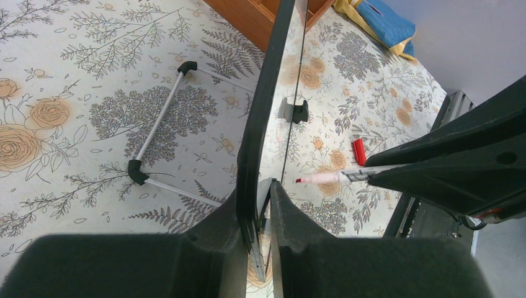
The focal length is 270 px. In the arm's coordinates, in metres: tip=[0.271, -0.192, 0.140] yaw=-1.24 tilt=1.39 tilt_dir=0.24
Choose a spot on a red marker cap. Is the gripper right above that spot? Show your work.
Red marker cap: pixel (358, 148)
Going straight down, the gripper lands at: (202, 231)
Gap right in the image ≈ 0.217 m
Gap up in the image ≈ 0.140 m
Image right, in the arm's axes = (cos(yaw), sin(yaw)) = (cos(-1.24), sin(-1.24)) = (0.325, -0.946)
Image up, in the arm's axes = (-sin(yaw), cos(yaw)) = (0.946, 0.325)
Move = gap right × image right + gap up × image up = 0.217 × (0.325, -0.946) + 0.140 × (0.946, 0.325) = (0.203, -0.160) m
Target = tip + move = (0.271, -0.192) + (0.203, -0.160) = (0.474, -0.352) m
Length of the move = √(0.203² + (-0.160)²) = 0.258 m
Lined up (within 0.02 m)? 0.258 ≥ 0.02, so no
